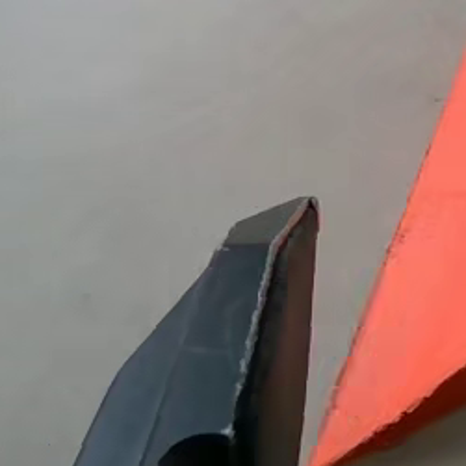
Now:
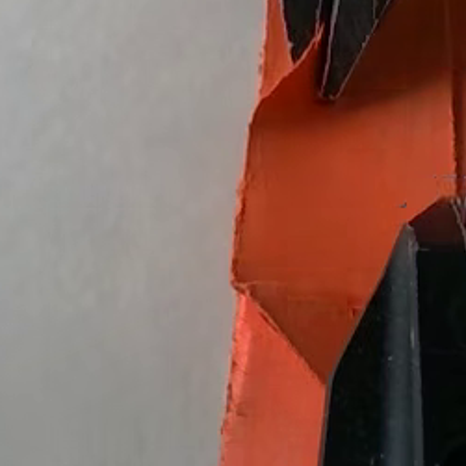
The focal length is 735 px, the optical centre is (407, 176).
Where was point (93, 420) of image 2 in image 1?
hidden
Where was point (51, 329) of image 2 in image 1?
[292, 172]
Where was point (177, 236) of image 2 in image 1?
[383, 146]
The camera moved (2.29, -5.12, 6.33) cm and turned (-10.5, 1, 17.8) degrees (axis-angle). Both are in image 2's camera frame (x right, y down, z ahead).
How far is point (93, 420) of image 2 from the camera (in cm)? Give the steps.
Match in image 1: hidden, so can't triangulate
Depth by eye ≈ 11.5 cm
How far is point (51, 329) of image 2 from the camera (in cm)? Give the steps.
Match in image 1: (292, 172)
Lens distortion: small
Corrected for the turn = (292, 172) rotated by (10.5, -1, -17.8) degrees = (261, 76)
Disparity in y = 76 − 329 = -253 px
Pixels from centre = 76 − 176 = -100 px
Depth = (focal length × move down − pixels from centre × move ahead) / disparity = (735 × (-5.12) − (-100) × 6.33) / (-253) = (-3763.2 − (-633)) / (-253) = -3130.2 / (-253) = 12.4 cm
